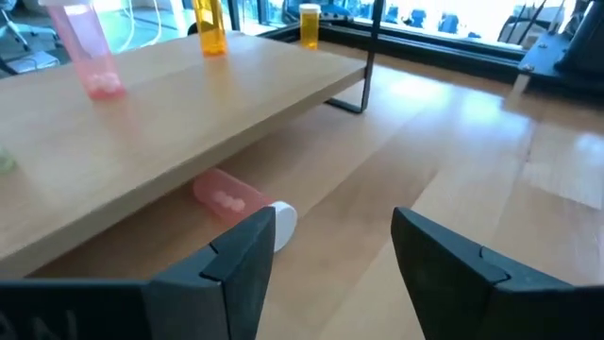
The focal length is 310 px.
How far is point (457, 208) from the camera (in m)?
0.21
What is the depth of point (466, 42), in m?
0.43
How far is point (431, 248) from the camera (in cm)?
7.9
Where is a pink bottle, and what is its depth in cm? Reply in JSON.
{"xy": [101, 72], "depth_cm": 20.6}
